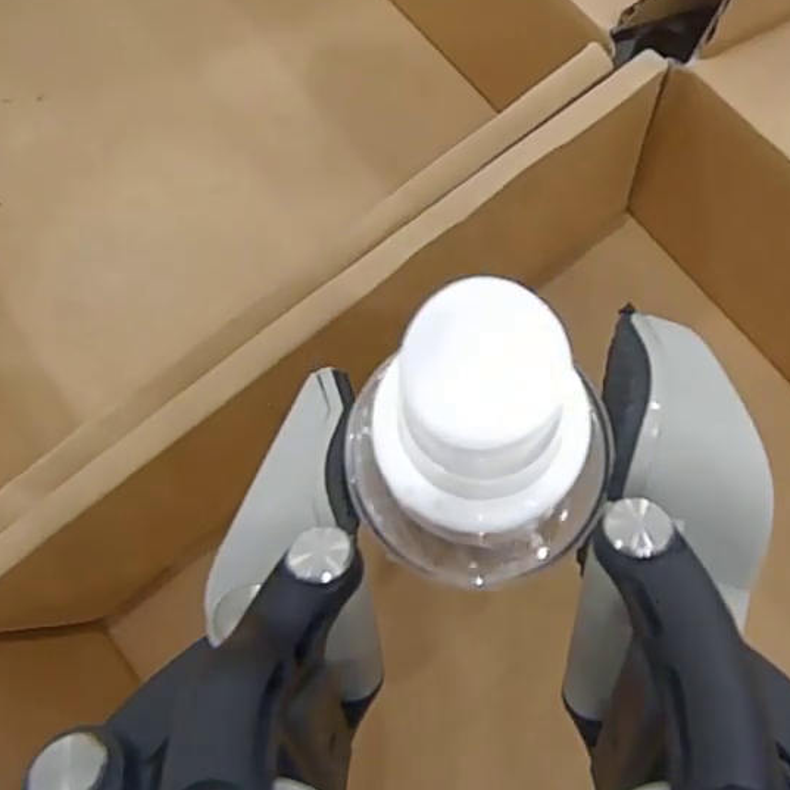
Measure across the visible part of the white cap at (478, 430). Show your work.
Real span: about 3.3 cm
Edge pixels: (431, 526), (543, 302)
Span in pixels = sqrt((543 - 431)^2 + (526 - 302)^2) = 250 px
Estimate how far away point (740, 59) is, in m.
0.17
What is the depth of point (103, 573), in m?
0.18
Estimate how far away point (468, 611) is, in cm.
20.0
